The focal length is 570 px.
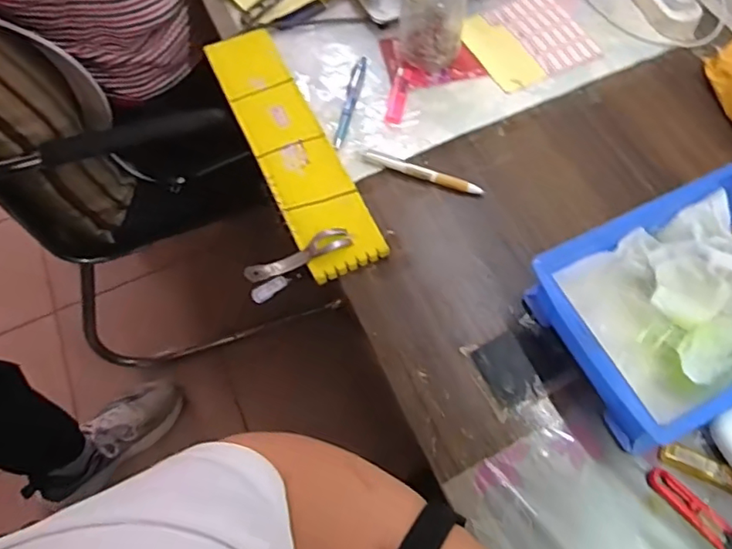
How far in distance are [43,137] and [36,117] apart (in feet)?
0.096

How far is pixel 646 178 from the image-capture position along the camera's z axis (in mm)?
595

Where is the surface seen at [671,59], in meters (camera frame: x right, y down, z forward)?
(0.386, -0.271, 0.683)

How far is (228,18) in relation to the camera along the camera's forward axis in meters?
0.753

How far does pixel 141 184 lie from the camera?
956mm

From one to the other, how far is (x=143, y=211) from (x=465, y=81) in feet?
1.920

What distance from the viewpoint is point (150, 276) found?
1403mm

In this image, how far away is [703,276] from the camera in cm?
48.3

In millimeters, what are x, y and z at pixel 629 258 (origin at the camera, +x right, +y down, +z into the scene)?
(248, -16, 517)

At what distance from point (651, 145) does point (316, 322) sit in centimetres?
84.5

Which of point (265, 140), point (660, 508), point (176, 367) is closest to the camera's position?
point (660, 508)

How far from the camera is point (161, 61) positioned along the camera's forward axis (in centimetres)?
84.5

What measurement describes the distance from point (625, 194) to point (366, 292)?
0.297 m

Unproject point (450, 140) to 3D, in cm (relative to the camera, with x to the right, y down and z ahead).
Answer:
(9.8, -15.4, 64.3)

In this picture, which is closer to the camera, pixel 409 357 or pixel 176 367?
pixel 409 357

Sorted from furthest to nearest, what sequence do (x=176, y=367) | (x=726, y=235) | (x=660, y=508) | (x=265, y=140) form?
(x=176, y=367) → (x=265, y=140) → (x=726, y=235) → (x=660, y=508)

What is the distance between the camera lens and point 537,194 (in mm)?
602

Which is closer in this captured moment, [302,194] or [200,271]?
[302,194]

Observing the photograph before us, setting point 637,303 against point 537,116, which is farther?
point 537,116

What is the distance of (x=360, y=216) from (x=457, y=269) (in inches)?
4.47

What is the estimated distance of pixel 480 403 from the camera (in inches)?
19.99

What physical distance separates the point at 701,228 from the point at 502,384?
247mm

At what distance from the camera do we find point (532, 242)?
576mm
